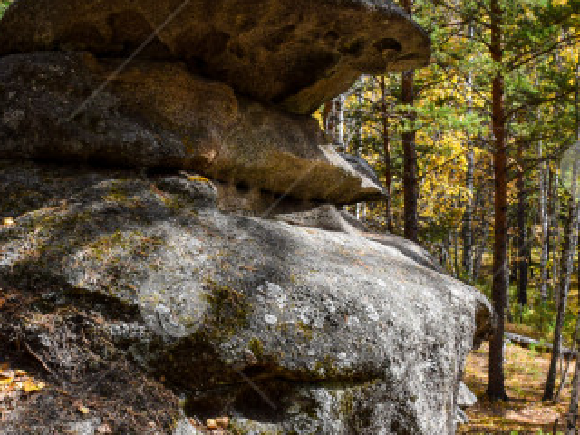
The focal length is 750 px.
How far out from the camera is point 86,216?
7138mm

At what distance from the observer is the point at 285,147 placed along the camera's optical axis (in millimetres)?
9491

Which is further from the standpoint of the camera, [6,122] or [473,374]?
[473,374]

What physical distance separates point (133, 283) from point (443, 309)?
3200mm

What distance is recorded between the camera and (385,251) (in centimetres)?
887

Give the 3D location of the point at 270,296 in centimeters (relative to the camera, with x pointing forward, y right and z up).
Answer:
(678, -18, -70)

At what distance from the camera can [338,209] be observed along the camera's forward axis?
34.8 ft

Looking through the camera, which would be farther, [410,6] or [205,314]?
[410,6]

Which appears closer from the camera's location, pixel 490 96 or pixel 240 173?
pixel 240 173

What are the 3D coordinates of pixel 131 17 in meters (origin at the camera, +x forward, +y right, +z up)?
(8.26, -1.77, 2.23)

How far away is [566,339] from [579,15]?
16.5 m

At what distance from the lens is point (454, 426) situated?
7924 millimetres

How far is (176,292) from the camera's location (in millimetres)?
6504

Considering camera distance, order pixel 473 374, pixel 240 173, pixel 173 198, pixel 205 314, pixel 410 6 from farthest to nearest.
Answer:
1. pixel 473 374
2. pixel 410 6
3. pixel 240 173
4. pixel 173 198
5. pixel 205 314

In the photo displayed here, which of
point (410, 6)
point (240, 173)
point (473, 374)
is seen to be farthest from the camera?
point (473, 374)

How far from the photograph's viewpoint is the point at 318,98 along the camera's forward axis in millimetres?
10069

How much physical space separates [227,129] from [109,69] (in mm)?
1517

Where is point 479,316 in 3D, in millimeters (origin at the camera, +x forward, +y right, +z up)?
(9393, 2336, -1213)

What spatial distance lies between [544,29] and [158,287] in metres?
10.9

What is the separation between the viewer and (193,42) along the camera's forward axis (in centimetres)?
867

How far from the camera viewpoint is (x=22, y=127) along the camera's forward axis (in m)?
7.92

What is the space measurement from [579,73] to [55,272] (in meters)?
12.2

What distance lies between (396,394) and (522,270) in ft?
96.8
